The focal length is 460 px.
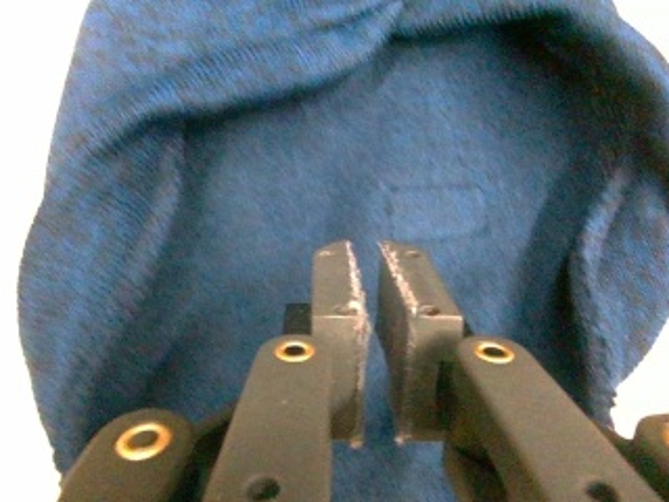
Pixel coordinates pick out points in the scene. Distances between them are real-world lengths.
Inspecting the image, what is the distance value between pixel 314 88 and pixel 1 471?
14.7 cm

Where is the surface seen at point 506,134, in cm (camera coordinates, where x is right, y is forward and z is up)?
(6.2, 16.4, 4.2)

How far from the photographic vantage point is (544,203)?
0.16m

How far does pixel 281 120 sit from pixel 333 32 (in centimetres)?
3.1

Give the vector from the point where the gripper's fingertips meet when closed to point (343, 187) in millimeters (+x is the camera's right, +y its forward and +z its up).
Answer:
(-4, 36, 28)

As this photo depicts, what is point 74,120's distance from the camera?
0.11m

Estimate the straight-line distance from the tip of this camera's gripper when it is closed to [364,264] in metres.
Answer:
0.03

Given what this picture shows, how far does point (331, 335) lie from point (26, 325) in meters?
0.08

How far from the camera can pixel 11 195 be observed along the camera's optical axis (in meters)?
0.14

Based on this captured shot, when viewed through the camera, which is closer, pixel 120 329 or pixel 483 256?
pixel 120 329

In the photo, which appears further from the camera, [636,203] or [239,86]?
[636,203]

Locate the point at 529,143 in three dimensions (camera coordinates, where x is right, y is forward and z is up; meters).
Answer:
(0.070, 0.165, 0.039)

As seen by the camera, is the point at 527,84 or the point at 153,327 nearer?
the point at 153,327

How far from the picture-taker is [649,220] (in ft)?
0.50

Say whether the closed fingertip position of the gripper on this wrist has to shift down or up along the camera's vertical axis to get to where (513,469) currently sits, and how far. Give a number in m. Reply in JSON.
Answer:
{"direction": "down", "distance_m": 0.018}

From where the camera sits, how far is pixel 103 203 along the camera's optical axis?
0.12 m

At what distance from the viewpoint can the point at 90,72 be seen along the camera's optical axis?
0.12 metres

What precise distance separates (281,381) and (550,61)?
0.524 feet

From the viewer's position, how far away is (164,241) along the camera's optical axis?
0.13 m

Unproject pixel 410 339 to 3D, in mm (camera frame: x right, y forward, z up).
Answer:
(13, 80, -16)

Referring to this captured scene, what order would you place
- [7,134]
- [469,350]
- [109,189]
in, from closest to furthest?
[469,350] → [109,189] → [7,134]

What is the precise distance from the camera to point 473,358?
2.81 inches

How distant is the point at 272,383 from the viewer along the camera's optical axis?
0.211 feet

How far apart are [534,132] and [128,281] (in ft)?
0.47

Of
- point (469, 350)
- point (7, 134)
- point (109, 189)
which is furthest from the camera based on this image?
point (7, 134)

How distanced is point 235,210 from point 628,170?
0.442 ft

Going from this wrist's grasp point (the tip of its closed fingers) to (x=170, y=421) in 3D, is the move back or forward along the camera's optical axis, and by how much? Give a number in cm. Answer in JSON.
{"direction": "back", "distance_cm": 5.3}
